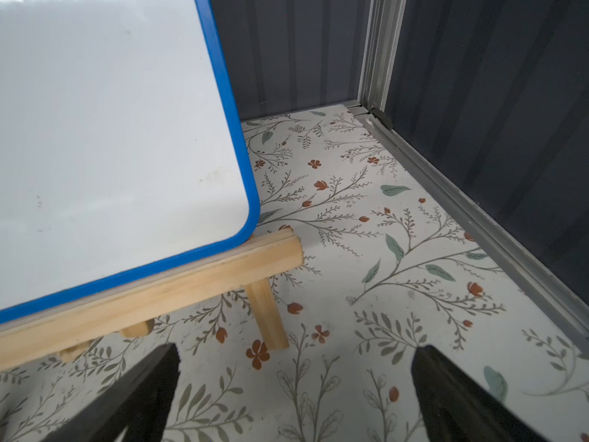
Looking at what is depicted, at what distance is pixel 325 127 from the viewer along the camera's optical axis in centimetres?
37.3

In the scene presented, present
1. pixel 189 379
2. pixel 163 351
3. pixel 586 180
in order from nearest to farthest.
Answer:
pixel 163 351, pixel 189 379, pixel 586 180

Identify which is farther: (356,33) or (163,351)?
(356,33)

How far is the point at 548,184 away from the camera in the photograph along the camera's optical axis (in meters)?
0.24

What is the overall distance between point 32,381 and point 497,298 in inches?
13.30

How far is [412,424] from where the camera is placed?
14.7 centimetres

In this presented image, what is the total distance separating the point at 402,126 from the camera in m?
0.42

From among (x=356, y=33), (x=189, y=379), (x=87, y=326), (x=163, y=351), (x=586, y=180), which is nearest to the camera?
(x=163, y=351)

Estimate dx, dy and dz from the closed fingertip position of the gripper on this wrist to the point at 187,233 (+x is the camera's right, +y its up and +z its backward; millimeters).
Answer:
(-53, 43, -24)

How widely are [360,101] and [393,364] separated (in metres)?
0.41

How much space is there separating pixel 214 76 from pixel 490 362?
0.744 ft

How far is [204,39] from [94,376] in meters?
0.21

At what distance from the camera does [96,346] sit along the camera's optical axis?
0.605 feet

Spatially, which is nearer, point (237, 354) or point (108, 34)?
point (108, 34)

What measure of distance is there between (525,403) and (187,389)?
0.21 meters

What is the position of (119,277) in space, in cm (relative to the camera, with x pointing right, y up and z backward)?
(-8.1, -2.4, -11.6)

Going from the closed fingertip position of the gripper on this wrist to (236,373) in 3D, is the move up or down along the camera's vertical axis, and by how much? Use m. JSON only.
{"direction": "down", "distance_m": 0.046}

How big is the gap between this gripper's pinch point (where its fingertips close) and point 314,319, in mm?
96

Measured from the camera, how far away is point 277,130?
37.4 centimetres

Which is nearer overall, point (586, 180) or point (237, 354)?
point (237, 354)

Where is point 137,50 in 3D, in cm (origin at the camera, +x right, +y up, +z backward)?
(-5.9, 6.0, -9.3)

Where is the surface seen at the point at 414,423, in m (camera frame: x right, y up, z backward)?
(0.071, -0.111, -0.147)

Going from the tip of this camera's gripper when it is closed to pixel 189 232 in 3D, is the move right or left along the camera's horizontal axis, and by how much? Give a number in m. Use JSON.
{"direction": "left", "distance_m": 0.053}

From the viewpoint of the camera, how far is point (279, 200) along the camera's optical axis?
10.83 inches

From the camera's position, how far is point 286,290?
20.5 centimetres

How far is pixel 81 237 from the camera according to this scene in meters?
0.11

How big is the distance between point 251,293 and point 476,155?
12.51 inches
